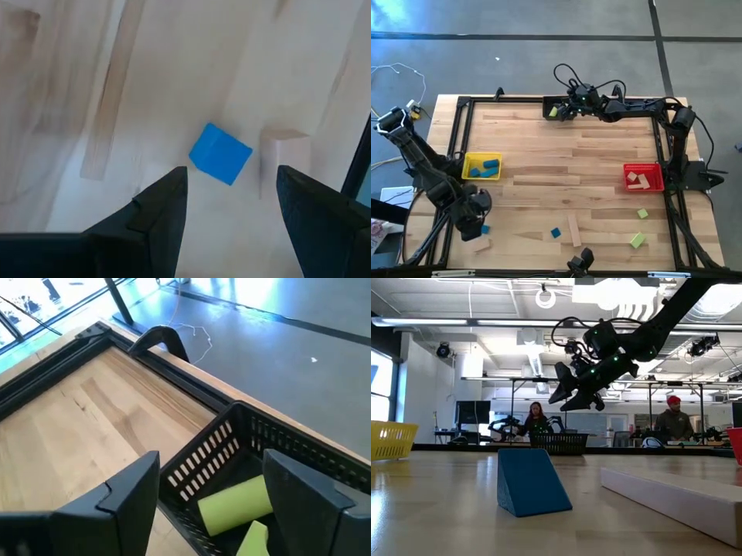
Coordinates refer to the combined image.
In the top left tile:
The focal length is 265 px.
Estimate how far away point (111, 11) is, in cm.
17.1
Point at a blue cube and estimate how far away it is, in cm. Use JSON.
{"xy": [220, 154], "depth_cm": 17.6}
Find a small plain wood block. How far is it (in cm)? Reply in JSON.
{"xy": [283, 151], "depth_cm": 21.4}
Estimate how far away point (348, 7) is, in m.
0.218
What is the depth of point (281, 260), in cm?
25.5
